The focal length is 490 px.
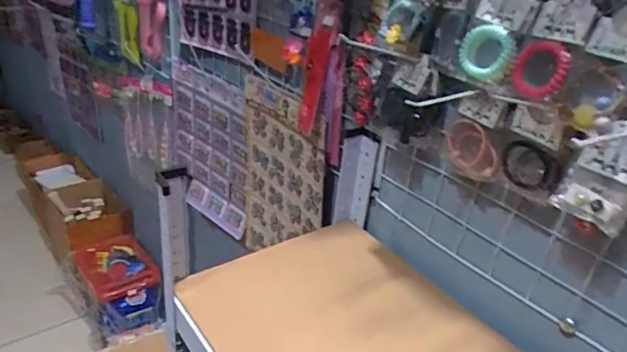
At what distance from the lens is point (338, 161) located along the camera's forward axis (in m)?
0.739

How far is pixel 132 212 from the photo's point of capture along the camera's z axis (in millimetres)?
1424

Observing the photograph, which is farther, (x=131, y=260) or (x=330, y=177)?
(x=131, y=260)

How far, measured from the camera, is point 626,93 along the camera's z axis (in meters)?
0.380

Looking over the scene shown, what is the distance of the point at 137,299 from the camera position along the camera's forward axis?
130.5 cm

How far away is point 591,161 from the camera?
1.312ft

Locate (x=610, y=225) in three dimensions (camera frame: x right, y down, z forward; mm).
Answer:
(240, 40, 394)

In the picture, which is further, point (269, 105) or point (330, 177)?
point (269, 105)

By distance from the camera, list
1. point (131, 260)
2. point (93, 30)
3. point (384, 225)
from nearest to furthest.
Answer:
point (384, 225) → point (93, 30) → point (131, 260)

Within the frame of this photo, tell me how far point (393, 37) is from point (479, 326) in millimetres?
361

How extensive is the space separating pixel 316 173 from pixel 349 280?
208mm

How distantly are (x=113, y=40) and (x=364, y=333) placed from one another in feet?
3.114

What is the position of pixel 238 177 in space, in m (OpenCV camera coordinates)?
(-0.157, 0.003, 1.026)

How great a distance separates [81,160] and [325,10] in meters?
1.362

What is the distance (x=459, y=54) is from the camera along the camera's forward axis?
494 mm

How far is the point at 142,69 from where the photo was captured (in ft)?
3.600

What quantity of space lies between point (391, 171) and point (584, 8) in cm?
32.0

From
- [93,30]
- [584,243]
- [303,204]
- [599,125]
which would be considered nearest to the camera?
[599,125]

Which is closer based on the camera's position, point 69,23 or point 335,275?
point 335,275

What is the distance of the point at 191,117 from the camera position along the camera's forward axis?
1.081 m

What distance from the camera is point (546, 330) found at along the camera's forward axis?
0.548 meters

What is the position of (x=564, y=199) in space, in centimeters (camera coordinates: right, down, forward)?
(21.5, 2.0, 41.6)

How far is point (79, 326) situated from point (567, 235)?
1.371m
